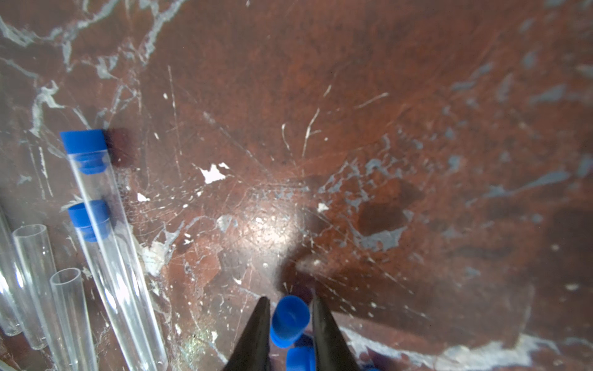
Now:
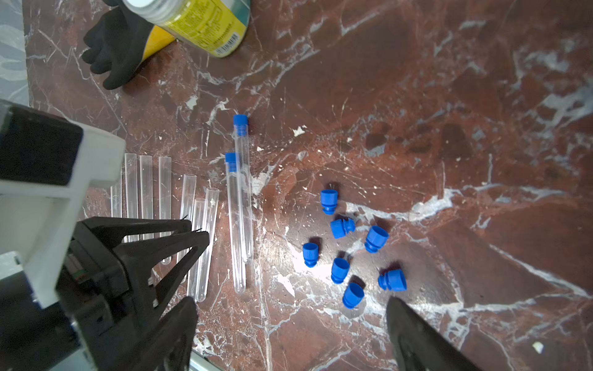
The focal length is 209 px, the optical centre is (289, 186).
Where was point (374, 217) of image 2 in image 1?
[368, 350]
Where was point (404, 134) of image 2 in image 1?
[451, 215]
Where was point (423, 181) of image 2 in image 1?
[477, 313]
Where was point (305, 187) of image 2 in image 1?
[238, 280]
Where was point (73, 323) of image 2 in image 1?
out of view
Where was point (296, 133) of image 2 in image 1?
[207, 176]
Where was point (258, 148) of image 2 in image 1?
[141, 197]
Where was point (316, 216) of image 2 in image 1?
hidden
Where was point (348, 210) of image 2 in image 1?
hidden
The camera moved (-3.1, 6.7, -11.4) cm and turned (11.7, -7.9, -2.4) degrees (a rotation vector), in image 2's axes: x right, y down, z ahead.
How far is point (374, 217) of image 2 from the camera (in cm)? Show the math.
Match in image 1: (368, 350)
Lens distortion: small, but non-square pixels can throw off triangulation
Depth by eye ≈ 19.0 cm
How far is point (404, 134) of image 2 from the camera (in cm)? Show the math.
Match in image 1: (451, 215)
Lens distortion: small
Corrected for the turn = (451, 215) rotated by (-11.7, 7.9, 2.4) degrees = (513, 277)
Disparity in y = 277 − 134 = 143 px
Pixels from centre = 277 − 186 = 91 px
Depth = (focal length × move down − pixels from centre × move ahead) ÷ disparity = (209 × 6.7 − 91 × (-11.4)) ÷ 143 = (1400.3 − (-1037.4)) ÷ 143 = 2437.7 ÷ 143 = 17.0 cm
